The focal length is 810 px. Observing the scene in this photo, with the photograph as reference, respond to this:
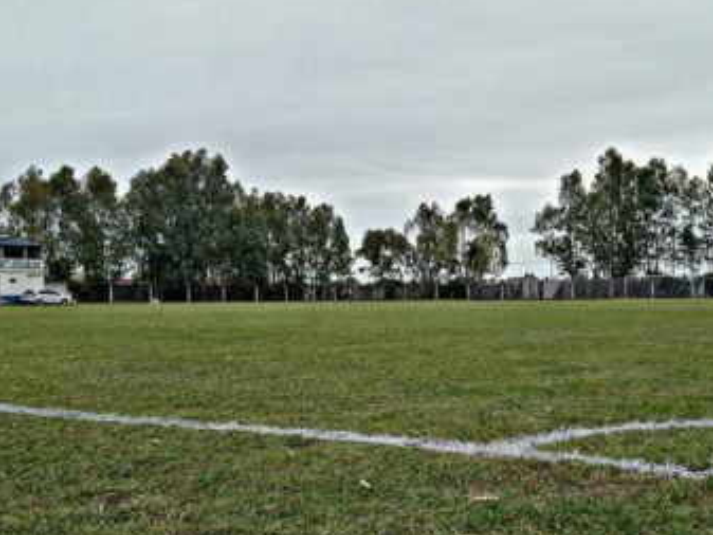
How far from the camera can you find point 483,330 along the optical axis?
14832 millimetres

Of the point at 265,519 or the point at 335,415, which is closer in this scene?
the point at 265,519

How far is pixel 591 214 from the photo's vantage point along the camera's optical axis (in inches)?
2944

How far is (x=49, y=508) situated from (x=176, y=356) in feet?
23.0

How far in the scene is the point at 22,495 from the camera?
3.52m

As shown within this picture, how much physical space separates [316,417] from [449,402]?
1006mm

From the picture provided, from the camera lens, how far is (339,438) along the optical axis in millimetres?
4492

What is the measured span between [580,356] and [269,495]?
6607 millimetres

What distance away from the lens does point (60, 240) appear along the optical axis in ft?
257

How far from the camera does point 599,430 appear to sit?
4.48m

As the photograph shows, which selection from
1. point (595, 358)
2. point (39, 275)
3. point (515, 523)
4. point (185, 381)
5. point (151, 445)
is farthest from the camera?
point (39, 275)

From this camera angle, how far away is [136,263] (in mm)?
78559

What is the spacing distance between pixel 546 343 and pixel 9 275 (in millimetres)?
62982

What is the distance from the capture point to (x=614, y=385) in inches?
253

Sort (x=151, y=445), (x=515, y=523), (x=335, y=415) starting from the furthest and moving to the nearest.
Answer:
(x=335, y=415) > (x=151, y=445) > (x=515, y=523)

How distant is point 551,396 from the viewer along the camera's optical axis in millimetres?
5928

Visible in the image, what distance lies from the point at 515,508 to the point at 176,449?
6.68 feet

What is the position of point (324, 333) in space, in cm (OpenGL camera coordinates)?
(-54, -118, -1478)

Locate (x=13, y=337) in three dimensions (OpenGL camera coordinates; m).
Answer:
(-5.73, -1.19, -14.72)

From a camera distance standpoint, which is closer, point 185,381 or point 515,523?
point 515,523

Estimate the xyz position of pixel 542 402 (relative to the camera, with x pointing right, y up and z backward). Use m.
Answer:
(1.31, -0.96, -5.61)

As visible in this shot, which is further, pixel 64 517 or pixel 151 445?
pixel 151 445

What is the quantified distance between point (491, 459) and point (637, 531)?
1.19m
